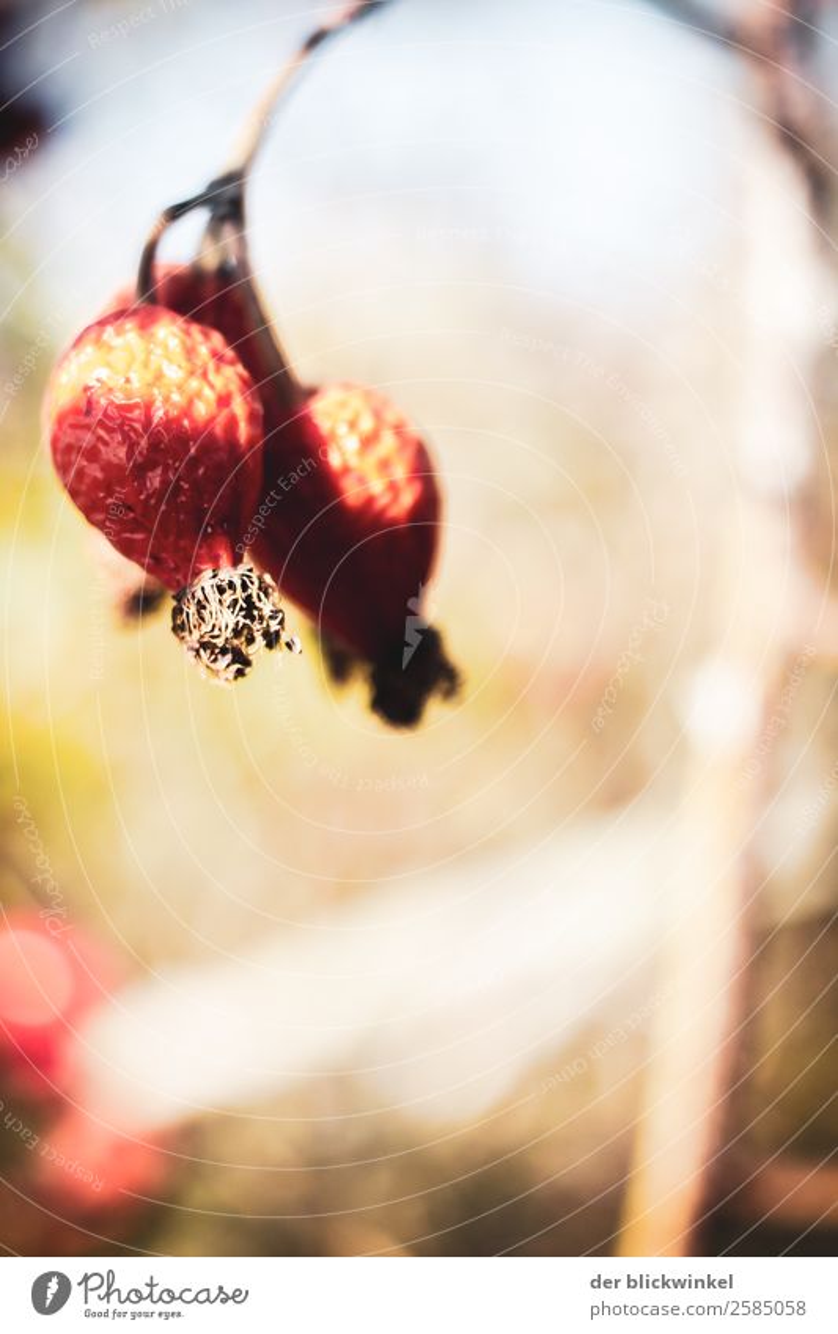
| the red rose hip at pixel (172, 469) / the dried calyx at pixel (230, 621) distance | 1.1 centimetres |
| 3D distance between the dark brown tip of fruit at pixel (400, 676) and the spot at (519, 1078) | 3.0 centimetres |
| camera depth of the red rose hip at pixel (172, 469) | 7.5 centimetres |
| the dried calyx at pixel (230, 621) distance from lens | 8.2 centimetres |
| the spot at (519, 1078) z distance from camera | 9.8 centimetres |
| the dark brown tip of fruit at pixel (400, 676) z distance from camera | 9.0 centimetres |
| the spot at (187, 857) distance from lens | 9.7 centimetres |
